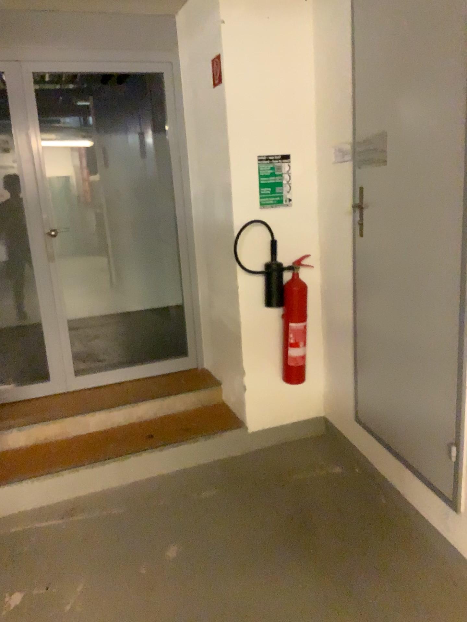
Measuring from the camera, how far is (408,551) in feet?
7.19

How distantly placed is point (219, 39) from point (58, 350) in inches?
82.3

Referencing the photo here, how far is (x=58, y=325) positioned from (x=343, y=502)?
6.65ft

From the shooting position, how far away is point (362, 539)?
7.50 feet

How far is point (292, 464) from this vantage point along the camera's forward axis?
2.93 meters

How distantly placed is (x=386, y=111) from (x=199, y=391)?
2094mm

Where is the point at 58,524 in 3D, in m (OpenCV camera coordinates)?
(-0.84, 1.07, 2.52)

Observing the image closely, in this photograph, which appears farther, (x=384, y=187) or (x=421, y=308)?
(x=384, y=187)

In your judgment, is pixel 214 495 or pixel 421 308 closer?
pixel 421 308

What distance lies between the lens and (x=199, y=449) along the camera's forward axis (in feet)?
9.80

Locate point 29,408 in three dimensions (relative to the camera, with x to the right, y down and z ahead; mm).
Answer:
(-1247, 639, 3203)

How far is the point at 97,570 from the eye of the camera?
2195mm

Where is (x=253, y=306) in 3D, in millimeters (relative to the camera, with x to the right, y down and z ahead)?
(116, 11, 2943)

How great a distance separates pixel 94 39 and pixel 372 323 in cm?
232

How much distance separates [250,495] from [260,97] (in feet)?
6.80

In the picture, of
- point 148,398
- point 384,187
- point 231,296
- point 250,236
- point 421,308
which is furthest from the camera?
point 148,398

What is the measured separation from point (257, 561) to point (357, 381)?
1019 mm

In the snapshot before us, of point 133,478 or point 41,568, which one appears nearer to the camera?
point 41,568

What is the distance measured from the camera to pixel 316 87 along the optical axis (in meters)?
2.75

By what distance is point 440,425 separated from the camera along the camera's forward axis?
1984mm

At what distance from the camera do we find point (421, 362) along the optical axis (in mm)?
2070

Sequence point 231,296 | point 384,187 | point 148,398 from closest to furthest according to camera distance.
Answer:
point 384,187 < point 231,296 < point 148,398

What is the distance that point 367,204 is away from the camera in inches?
94.1
